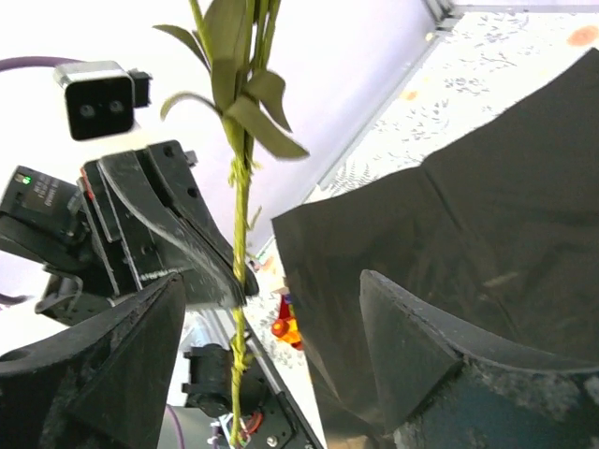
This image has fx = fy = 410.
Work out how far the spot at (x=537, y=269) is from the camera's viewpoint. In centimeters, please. Close to 47.5 cm.
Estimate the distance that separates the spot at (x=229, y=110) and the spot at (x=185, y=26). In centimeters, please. ~60.9 cm
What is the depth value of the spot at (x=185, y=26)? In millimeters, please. The depth is 644 mm.
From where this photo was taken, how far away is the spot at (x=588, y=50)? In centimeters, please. 57.2 cm, roughly.
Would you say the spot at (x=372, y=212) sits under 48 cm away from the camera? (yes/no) no
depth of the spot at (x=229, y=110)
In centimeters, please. Somewhere near 13.0 cm.
